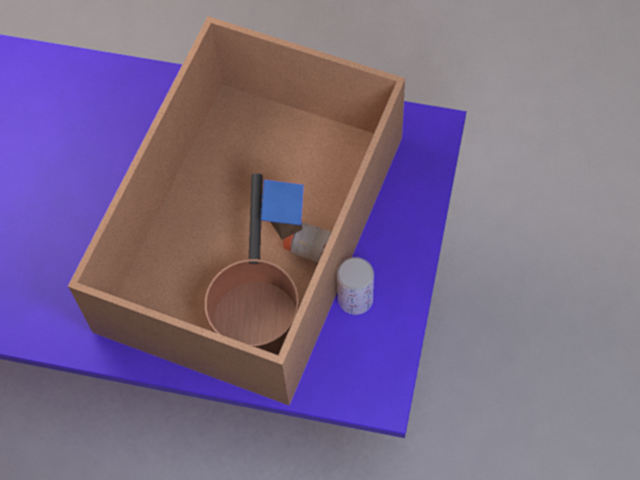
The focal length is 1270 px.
**Question:** I want to know how far the tile seen at x=282, y=202 is from the camera. No need to be exact. Say it as you would aloud.
**Answer:** Two hundred thirty-four centimetres.

**Question:** For the log: distance between the pot seen at x=253, y=292 and the can seen at x=355, y=285? No need to be exact. Say it as you would aloud.
**Answer:** Twenty-three centimetres.

**Question:** I want to know how far the jar seen at x=308, y=242 is from the camera. No need to be exact. Say it as you would aloud.
**Answer:** Two hundred thirty-eight centimetres.

**Question:** Measure the straight-line distance from the jar seen at x=308, y=242 to the point at x=278, y=208. No need to be exact. Say it as you would aloud.
**Answer:** Ten centimetres.

**Question:** The point at x=313, y=36 and the tile seen at x=282, y=202: distance? No need to be exact. Say it as you would aloud.
**Answer:** One hundred eighteen centimetres.

